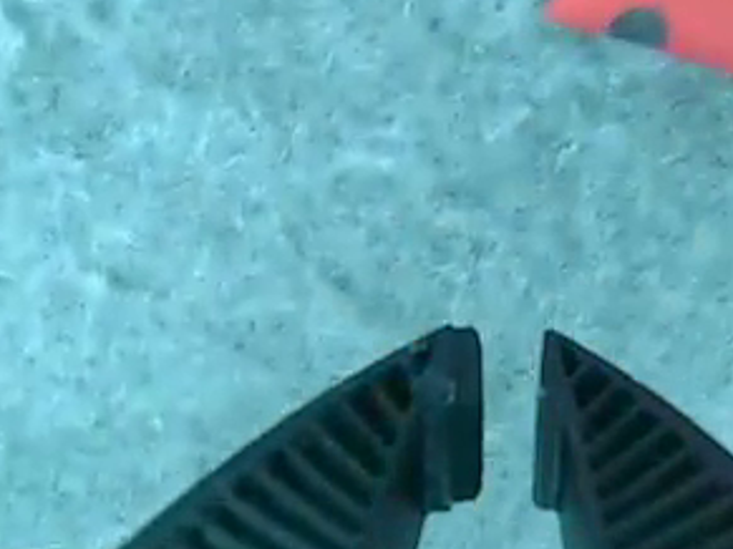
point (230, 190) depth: 22.0 cm
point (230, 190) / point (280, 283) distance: 2.2 cm
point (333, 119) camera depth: 20.7 cm
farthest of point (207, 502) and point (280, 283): point (280, 283)
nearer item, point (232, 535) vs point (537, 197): point (232, 535)
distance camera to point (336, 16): 19.6 cm
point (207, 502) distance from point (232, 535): 0.4 cm
